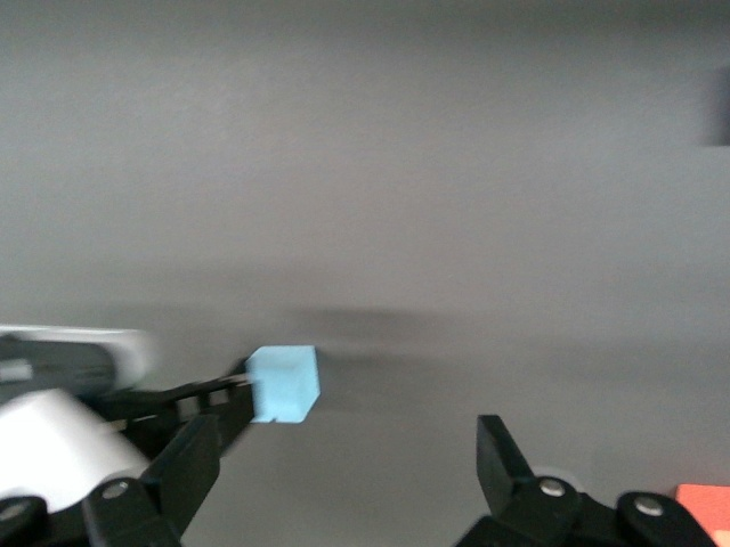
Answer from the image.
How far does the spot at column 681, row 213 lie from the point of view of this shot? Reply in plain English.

The camera is separated from the spot at column 681, row 213 by 15.6 inches.

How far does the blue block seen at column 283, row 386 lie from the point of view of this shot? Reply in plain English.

The camera is separated from the blue block seen at column 283, row 386 by 16.5 inches.

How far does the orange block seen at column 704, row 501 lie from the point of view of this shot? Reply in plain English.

The camera is separated from the orange block seen at column 704, row 501 by 17.2 inches.

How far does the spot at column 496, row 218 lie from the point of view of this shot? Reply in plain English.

The camera is separated from the spot at column 496, row 218 by 16.6 inches.

